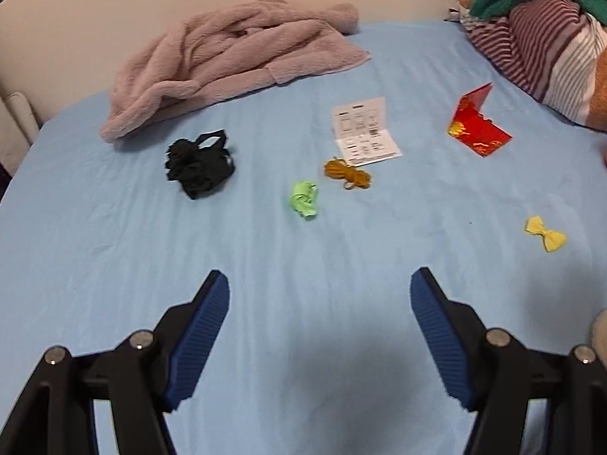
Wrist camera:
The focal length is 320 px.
Relative to the pink robe located at (x=222, y=54), the green scrap located at (x=304, y=199) in camera depth is closer.
For the pink robe located at (x=222, y=54) versus the green scrap located at (x=304, y=199) in the camera frame, the vertical direction is up.
For the pink robe located at (x=222, y=54) to end up where the red envelope located at (x=478, y=120) is, the camera-frame move is 19.4 inches right, 6.7 inches down and 4.4 inches back.
For the orange-brown scrap located at (x=347, y=173) to get to the pink robe located at (x=222, y=54), it must be dragged across the image to the left.
